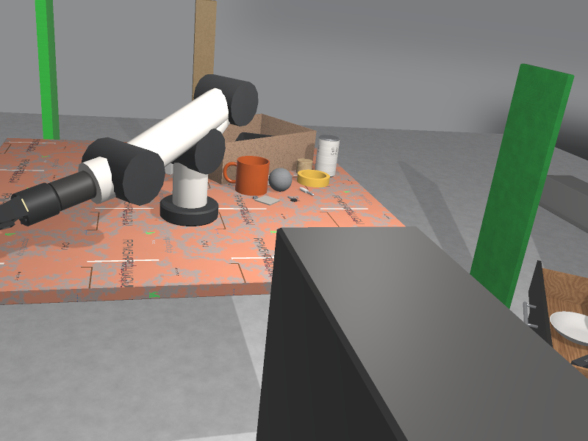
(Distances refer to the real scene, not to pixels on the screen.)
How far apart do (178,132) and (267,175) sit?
432mm

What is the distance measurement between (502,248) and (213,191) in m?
1.73

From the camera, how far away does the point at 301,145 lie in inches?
71.52

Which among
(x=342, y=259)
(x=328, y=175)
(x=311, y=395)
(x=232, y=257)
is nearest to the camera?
(x=311, y=395)

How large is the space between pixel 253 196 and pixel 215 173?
0.16 metres

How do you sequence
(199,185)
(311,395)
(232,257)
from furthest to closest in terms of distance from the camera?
1. (199,185)
2. (232,257)
3. (311,395)

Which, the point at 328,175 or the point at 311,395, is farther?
the point at 328,175

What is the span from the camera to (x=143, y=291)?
1.06 metres

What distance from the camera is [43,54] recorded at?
265.4 centimetres

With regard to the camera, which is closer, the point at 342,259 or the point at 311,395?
the point at 311,395

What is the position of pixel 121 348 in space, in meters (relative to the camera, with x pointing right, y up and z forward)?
(-0.696, -0.518, 2.318)

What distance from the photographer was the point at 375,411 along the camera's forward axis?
0.39 m

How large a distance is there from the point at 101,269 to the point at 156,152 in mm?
248

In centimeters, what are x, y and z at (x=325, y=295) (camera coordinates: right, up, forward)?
(2.9, -6.7, 51.5)

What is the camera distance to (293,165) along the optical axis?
1.82 metres

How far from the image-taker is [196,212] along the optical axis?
4.341 feet

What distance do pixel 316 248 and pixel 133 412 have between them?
162.8 cm

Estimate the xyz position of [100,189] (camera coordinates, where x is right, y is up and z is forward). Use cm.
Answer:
(-34.7, 5.5, 102.7)

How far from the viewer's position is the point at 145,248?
119.9cm

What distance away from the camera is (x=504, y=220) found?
2.75 m

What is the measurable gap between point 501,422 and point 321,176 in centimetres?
140.5

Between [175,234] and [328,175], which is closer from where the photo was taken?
[175,234]

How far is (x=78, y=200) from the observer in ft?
3.34
